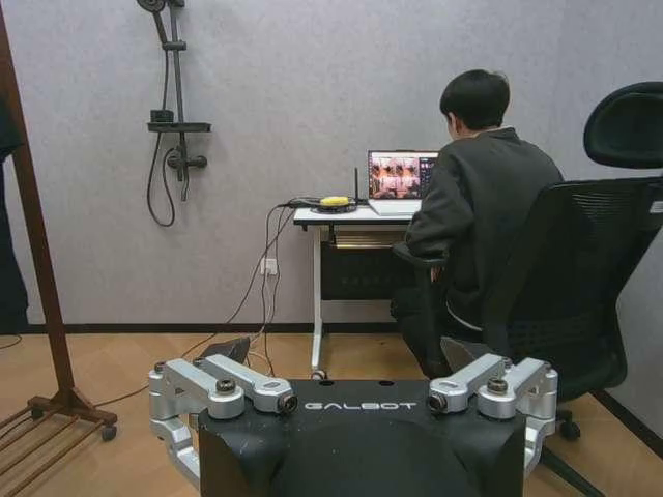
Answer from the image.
**Question:** Tell me how far into the scene the spot at pixel (393, 268) sits, measured from the camera.
(A) 10.0ft
(B) 6.4ft
**Answer:** (B) 6.4ft

**Question:** Verify: the spot at pixel (586, 342) has smaller depth from the camera than the spot at pixel (333, 309).
(A) Yes
(B) No
**Answer:** (A) Yes

**Question:** How far does the spot at pixel (177, 60) lie from the point of view of this shot?
(A) 11.6ft
(B) 22.2ft
(C) 3.1ft
(D) 6.0ft
**Answer:** (D) 6.0ft

**Question:** How far is the spot at pixel (393, 268) from the spot at pixel (177, 60)?
(A) 8.2ft
(B) 4.5ft
**Answer:** (B) 4.5ft

**Question:** What depth does the camera see the spot at pixel (46, 100) at?
(A) 4.1ft
(B) 6.3ft
**Answer:** (B) 6.3ft

**Question:** Camera-to-spot at pixel (131, 238) range?
(A) 1.8ft
(B) 13.5ft
(C) 6.9ft
(D) 3.5ft
**Answer:** (C) 6.9ft

**Question:** camera to the spot at pixel (250, 65) distance pls
(A) 6.2ft
(B) 0.9ft
(C) 1.8ft
(D) 3.3ft
**Answer:** (A) 6.2ft

